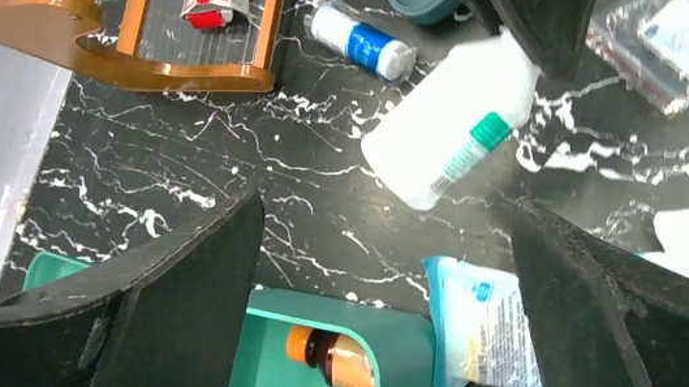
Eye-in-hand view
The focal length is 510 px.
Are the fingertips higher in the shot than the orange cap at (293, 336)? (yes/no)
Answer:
Yes
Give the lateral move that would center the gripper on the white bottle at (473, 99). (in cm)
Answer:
3.5 to the right
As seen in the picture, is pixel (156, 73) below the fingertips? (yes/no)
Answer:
No
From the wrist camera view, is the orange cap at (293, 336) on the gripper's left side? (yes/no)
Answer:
Yes
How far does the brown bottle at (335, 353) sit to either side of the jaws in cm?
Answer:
3.3 to the left
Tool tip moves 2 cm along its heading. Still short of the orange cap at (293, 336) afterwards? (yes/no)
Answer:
Yes
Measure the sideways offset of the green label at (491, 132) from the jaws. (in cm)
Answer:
4.3 to the right
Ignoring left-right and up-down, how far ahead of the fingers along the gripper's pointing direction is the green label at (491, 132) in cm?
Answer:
5.8
